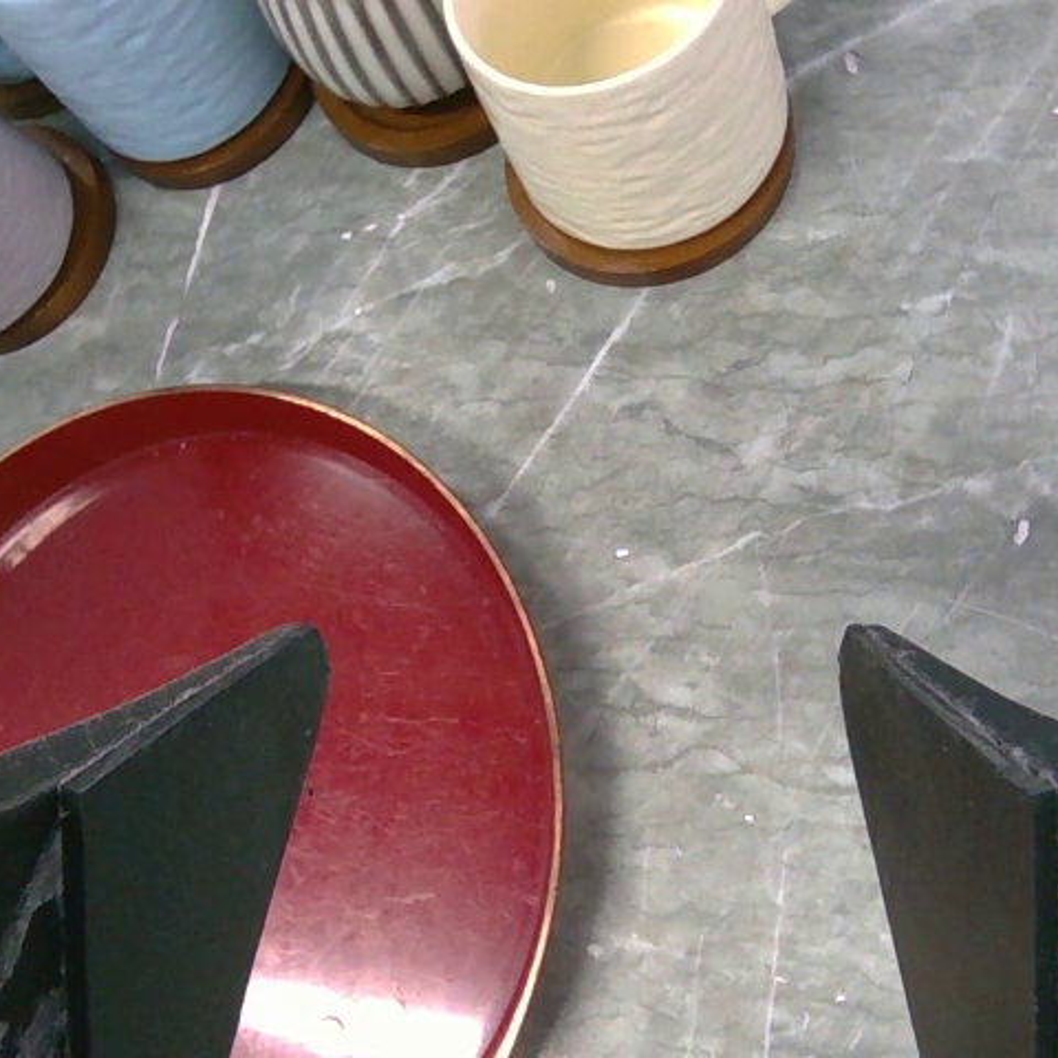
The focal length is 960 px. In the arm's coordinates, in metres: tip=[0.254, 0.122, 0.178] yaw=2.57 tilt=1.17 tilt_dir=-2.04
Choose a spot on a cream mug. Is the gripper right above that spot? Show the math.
Cream mug: at (624, 111)
Spot straight below the gripper: (729, 726)
Error right in the picture ~ -0.012 m
Error up in the picture ~ 0.167 m
Picture right, in the arm's axes = (cos(yaw), sin(yaw)) = (cos(2.57), sin(2.57)) = (-0.841, 0.541)
Picture up, in the arm's axes = (-sin(yaw), cos(yaw)) = (-0.541, -0.841)
Move = error right * picture right + error up * picture up = -0.012 * (-0.841, 0.541) + 0.167 * (-0.541, -0.841) = (-0.080, -0.147) m
New position = tip + move = (0.254, 0.122) + (-0.080, -0.147) = (0.174, -0.025) m
Length of the move = sqrt((-0.080)**2 + (-0.147)**2) = 0.167 m
Lined up (within 0.02 m)? 0.167 >= 0.02, so no
